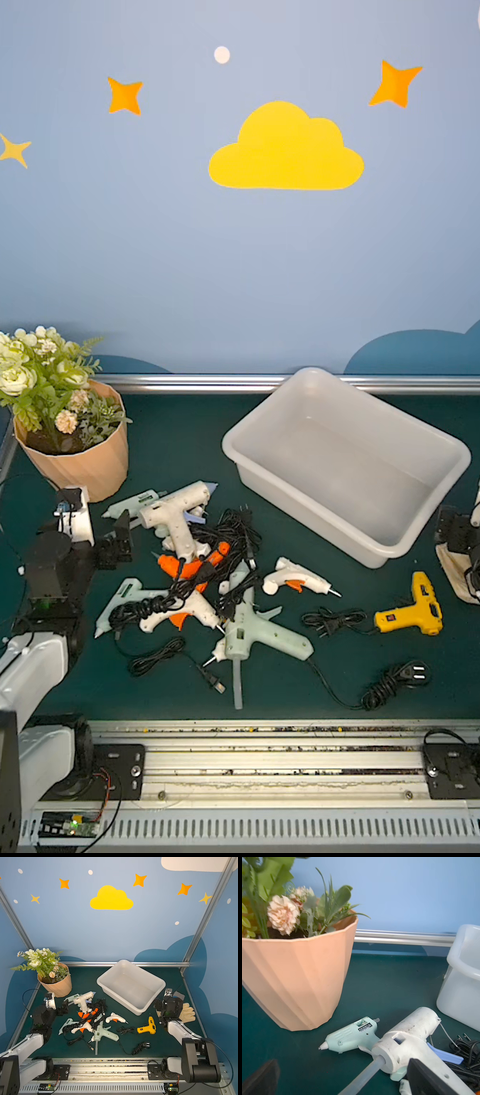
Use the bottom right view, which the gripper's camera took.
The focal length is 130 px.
Seen from the wrist camera, the plant leaves at (254, 881) sits off the gripper axis vertically, at five inches up.
The approach-axis offset between the TCP and the plant leaves at (254, 881) is four inches.
Laterally, the plant leaves at (254, 881) lies away from the gripper tips by four inches to the left.
